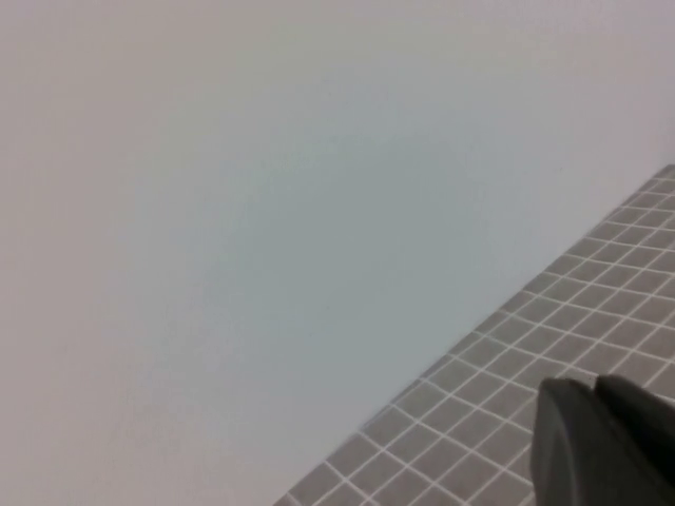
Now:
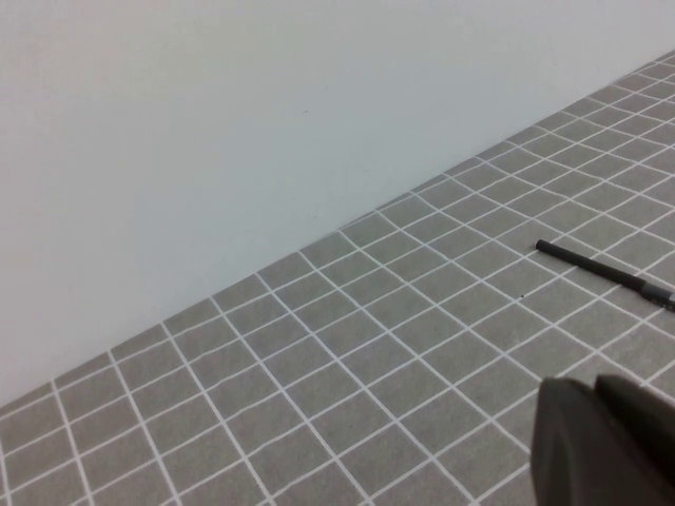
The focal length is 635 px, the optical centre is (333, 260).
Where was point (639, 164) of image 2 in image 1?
[627, 318]
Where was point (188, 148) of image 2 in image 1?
[213, 389]
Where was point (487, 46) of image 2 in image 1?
[463, 237]
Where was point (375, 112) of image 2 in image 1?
[376, 315]
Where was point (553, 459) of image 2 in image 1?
on the gripper
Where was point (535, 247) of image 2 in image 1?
hidden
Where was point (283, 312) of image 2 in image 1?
out of view
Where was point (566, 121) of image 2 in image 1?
[551, 282]
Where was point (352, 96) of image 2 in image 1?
[352, 308]
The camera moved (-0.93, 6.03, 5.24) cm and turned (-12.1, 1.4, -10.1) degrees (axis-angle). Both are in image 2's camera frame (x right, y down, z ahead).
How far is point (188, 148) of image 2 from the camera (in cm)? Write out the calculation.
Match in image 1: (213, 389)
Lens distortion: small
With the camera's turn undone = (213, 389) rotated by (12.1, -1.4, 10.1) degrees = (190, 230)
Shift in y = 230 - 148 = 82 px
Pixels from centre = 230 - 260 = -30 px
Depth = (focal length × move down - pixels from centre × move ahead) / shift = (635 × 6.03 - (-30) × 5.24) / 82 = (3829.05 - (-157.2)) / 82 = 3986.25 / 82 = 48.6 cm
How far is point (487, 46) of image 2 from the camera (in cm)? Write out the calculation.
Match in image 1: (463, 237)
Lens distortion: small
With the camera's turn undone = (463, 237) rotated by (12.1, -1.4, 10.1) degrees = (464, 123)
Shift in y = 123 - 46 = 77 px
Pixels from centre = 123 - 260 = -137 px
Depth = (focal length × move down - pixels from centre × move ahead) / shift = (635 × 6.03 - (-137) × 5.24) / 77 = (3829.05 - (-717.88)) / 77 = 4546.93 / 77 = 59.1 cm
